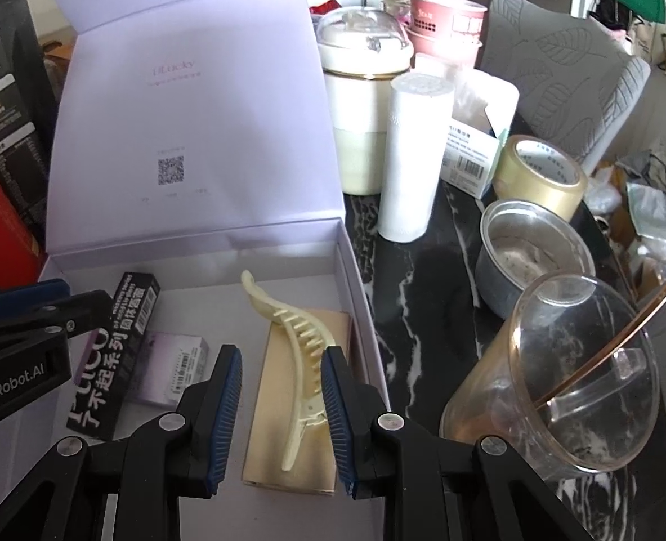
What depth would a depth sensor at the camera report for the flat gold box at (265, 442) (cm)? 14.8 centimetres or so.
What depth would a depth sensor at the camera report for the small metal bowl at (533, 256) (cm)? 26.3 centimetres or so.
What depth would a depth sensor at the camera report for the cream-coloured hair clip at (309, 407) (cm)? 14.6 centimetres or so.
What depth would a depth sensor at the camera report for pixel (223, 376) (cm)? 9.5 centimetres or so.
